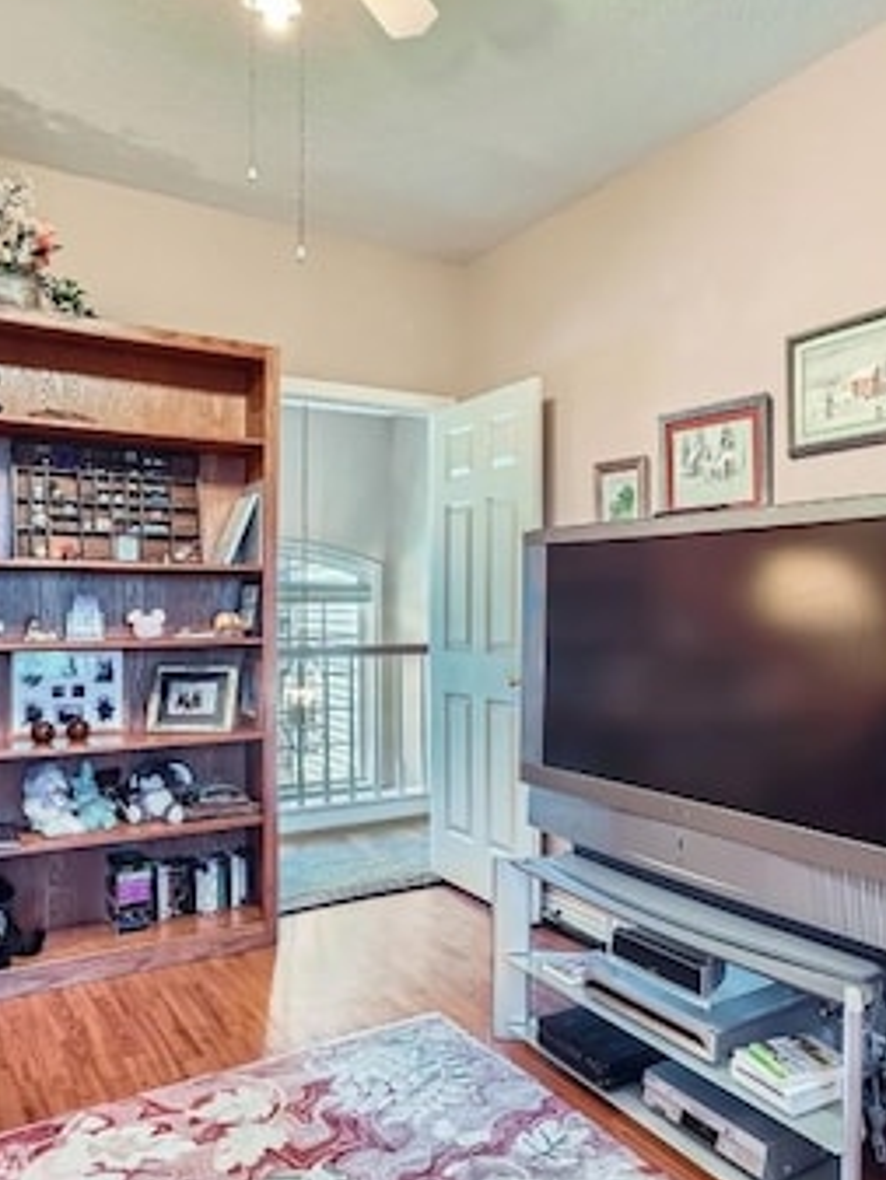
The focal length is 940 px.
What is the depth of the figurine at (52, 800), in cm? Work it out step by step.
Edges: (52, 763), (52, 836)
Real span ~ 24.2 cm
Span in the image = 836 - 763 = 73 px
Depth = focal length * real span / span in the image = 940 * 24.2 / 73 = 311.6 cm
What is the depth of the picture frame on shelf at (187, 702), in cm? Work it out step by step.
Edges: (148, 699), (239, 698)
Real span ~ 32.4 cm
Span in the image = sqrt((239 - 148)**2 + (699 - 698)**2) = 91 px
Depth = focal length * real span / span in the image = 940 * 32.4 / 91 = 334.7 cm
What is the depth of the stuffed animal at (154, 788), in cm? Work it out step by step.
Edges: (122, 792), (196, 792)
Real span ~ 25.4 cm
Span in the image = 196 - 122 = 74 px
Depth = focal length * real span / span in the image = 940 * 25.4 / 74 = 322.6 cm
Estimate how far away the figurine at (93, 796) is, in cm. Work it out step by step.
Edges: (90, 760), (97, 831)
Real span ~ 23.9 cm
Span in the image = sqrt((97 - 90)**2 + (831 - 760)**2) = 71 px
Depth = focal length * real span / span in the image = 940 * 23.9 / 71 = 316.4 cm
